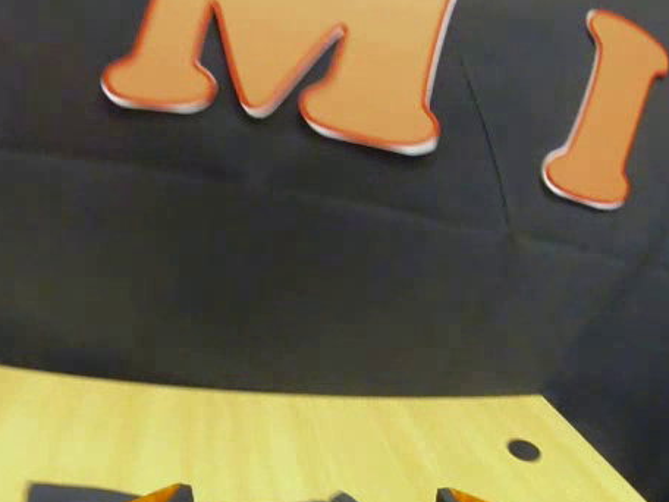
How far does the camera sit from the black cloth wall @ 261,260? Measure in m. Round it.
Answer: 0.49 m
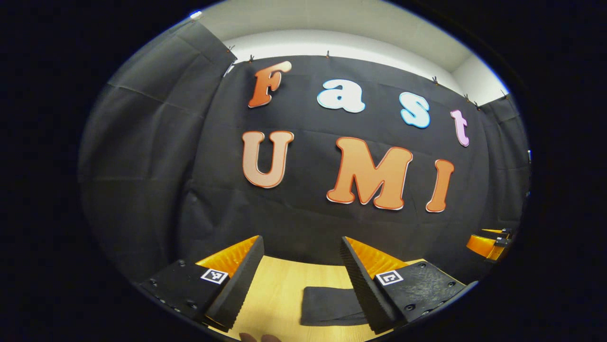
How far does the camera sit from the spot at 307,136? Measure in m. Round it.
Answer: 0.70 m
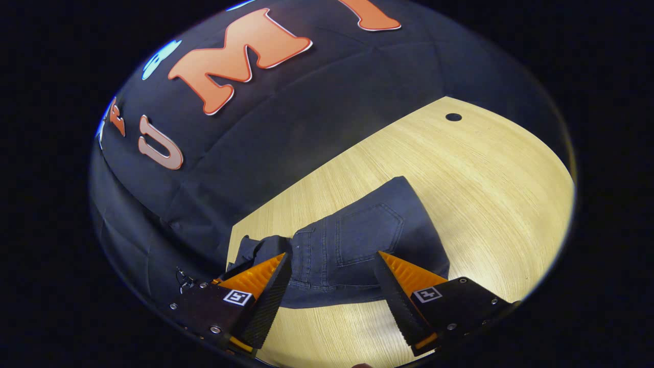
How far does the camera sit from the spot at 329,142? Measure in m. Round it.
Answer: 0.51 m
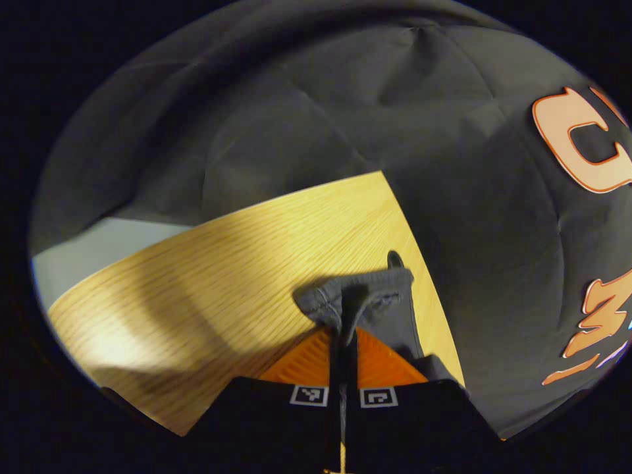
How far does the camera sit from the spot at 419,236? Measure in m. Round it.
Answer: 0.48 m
